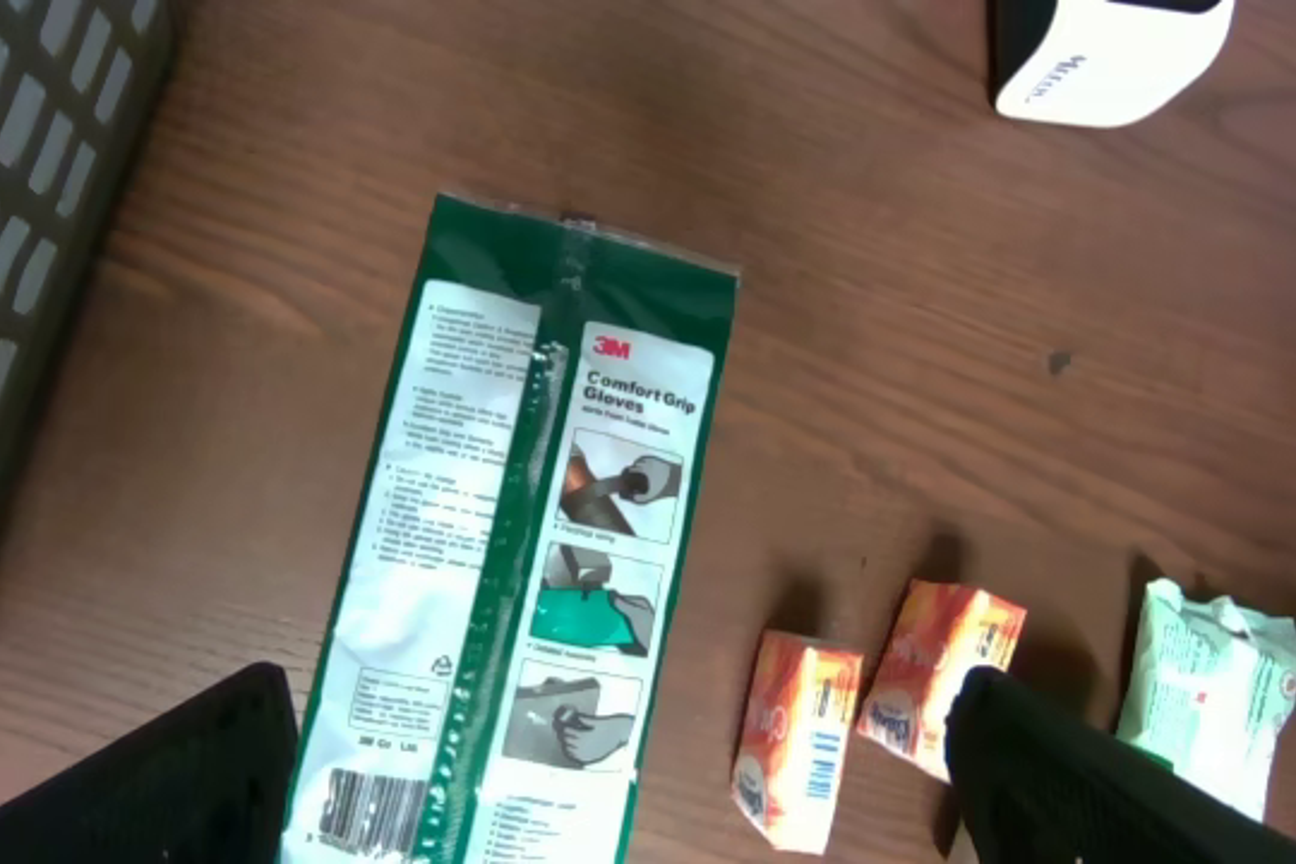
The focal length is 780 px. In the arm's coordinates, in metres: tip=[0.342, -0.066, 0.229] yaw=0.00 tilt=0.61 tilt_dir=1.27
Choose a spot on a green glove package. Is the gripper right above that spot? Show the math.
Green glove package: at (526, 502)
Going straight down, the gripper lands at: (497, 585)
Offset right in the image ≈ 0.011 m
Offset up in the image ≈ 0.034 m
Image right, in the arm's axes = (cos(yaw), sin(yaw)) = (cos(0.00), sin(0.00)) = (1.000, 0.000)
Image up, in the arm's axes = (-sin(yaw), cos(yaw)) = (0.000, 1.000)
Move = offset right · image right + offset up · image up = 0.011 · (1.000, 0.000) + 0.034 · (0.000, 1.000) = (0.011, 0.034) m
New position = tip + move = (0.342, -0.066) + (0.011, 0.034) = (0.353, -0.032) m
Distance to move = √(0.011² + 0.034²) = 0.036 m
Lined up (within 0.02 m)? 0.036 ≥ 0.02, so no
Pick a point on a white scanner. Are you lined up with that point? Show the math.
White scanner: at (1102, 56)
Going straight down, the gripper lands at: (497, 585)
Offset right in the image ≈ 0.264 m
Offset up in the image ≈ 0.238 m
Image right, in the arm's axes = (cos(yaw), sin(yaw)) = (cos(0.00), sin(0.00)) = (1.000, 0.000)
Image up, in the arm's axes = (-sin(yaw), cos(yaw)) = (0.000, 1.000)
Move = offset right · image right + offset up · image up = 0.264 · (1.000, 0.000) + 0.238 · (0.000, 1.000) = (0.264, 0.238) m
New position = tip + move = (0.342, -0.066) + (0.264, 0.238) = (0.606, 0.172) m
Distance to move = √(0.264² + 0.238²) = 0.355 m
Lined up (within 0.02 m)? 0.355 ≥ 0.02, so no
